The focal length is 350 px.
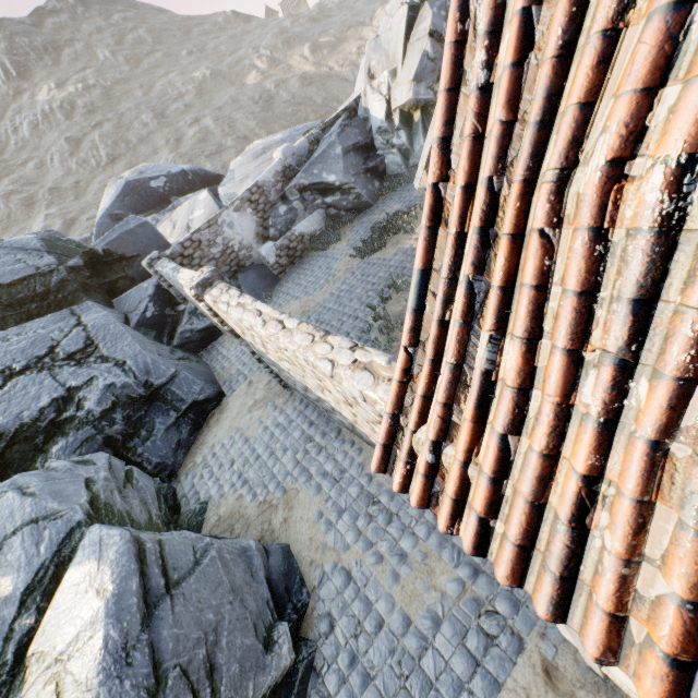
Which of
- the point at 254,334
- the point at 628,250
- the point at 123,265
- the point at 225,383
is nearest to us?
the point at 628,250

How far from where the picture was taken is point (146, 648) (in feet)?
11.5

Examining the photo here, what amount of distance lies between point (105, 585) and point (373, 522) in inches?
132

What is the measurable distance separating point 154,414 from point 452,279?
883 cm

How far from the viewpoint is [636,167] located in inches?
47.3

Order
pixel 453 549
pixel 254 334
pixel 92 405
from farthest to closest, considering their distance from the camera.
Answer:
pixel 92 405 → pixel 254 334 → pixel 453 549

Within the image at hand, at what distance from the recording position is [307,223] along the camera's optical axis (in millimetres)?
13547

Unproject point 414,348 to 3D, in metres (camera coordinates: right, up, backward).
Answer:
(0.38, 0.00, -2.03)

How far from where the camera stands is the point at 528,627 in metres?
3.66

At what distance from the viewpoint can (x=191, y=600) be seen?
13.4 ft

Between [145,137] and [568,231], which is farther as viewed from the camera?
[145,137]

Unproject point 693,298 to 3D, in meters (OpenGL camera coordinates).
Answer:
(1.05, 0.15, -1.06)

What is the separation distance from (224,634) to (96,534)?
200 cm

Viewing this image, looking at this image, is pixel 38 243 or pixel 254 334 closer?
pixel 254 334

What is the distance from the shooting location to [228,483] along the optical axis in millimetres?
7305

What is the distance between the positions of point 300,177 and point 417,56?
569 cm

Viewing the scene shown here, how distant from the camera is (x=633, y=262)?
1.17 meters

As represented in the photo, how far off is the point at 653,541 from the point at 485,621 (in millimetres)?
3582

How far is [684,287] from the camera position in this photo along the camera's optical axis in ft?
3.63

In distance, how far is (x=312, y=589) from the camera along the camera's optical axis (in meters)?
5.01

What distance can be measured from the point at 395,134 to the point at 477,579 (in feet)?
47.7

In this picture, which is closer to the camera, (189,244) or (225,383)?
(225,383)

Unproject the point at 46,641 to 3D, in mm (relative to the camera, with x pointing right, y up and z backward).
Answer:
(-3318, -3210, -3826)
